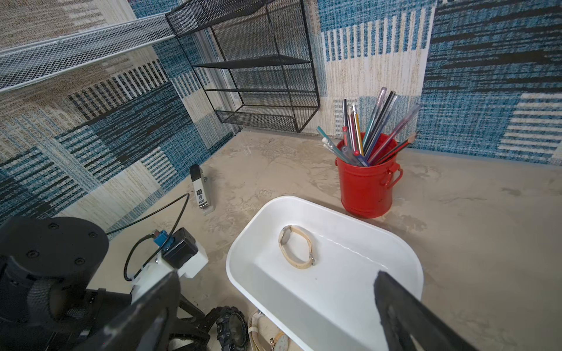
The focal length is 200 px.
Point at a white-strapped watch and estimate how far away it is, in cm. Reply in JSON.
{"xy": [289, 228], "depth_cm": 38.6}
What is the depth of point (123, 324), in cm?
6.5
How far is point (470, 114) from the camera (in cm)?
39.1
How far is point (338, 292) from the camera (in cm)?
29.2
